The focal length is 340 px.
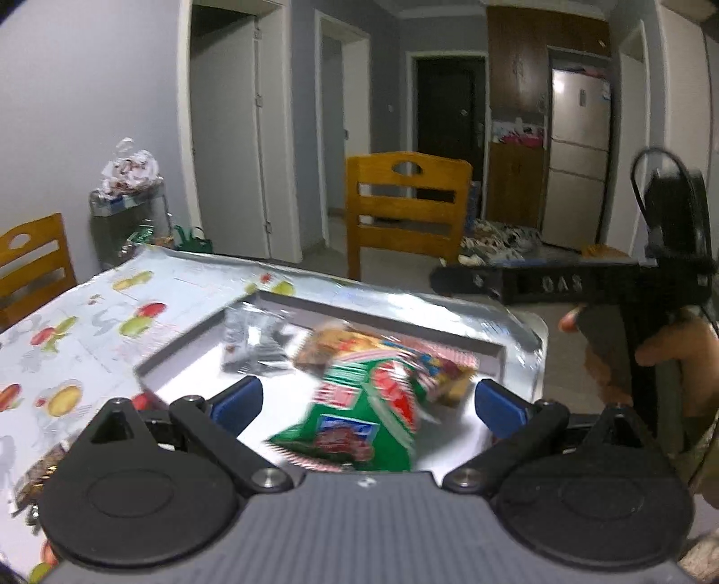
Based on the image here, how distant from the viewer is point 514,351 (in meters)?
0.322

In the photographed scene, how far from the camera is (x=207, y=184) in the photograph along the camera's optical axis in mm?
2515

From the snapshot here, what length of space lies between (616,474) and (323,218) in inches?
113.70

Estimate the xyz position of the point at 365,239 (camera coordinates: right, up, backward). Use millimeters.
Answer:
(0, 213, -1162)

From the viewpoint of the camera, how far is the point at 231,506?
49mm

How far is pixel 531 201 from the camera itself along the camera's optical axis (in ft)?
9.759

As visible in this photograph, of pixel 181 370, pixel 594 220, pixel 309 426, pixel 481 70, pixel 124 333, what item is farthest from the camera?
pixel 481 70

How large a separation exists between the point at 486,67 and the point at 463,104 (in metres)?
0.556

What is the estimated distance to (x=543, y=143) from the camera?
9.003ft

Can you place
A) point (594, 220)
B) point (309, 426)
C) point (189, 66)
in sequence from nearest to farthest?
point (309, 426) → point (189, 66) → point (594, 220)

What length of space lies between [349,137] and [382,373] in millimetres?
3466

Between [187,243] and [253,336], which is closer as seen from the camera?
[253,336]

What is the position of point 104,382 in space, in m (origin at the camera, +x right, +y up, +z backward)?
(-0.303, -0.095, -0.292)

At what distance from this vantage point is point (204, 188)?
8.341 ft

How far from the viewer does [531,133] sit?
2802 millimetres

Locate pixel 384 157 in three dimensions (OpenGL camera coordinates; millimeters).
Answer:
(63, 478, -1053)

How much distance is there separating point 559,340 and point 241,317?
1.709 meters

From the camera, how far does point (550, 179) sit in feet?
8.538

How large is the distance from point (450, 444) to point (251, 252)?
107.90 inches

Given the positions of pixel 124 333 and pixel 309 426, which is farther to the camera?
pixel 124 333

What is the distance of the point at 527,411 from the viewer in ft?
0.322

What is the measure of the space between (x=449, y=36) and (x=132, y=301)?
4061 millimetres
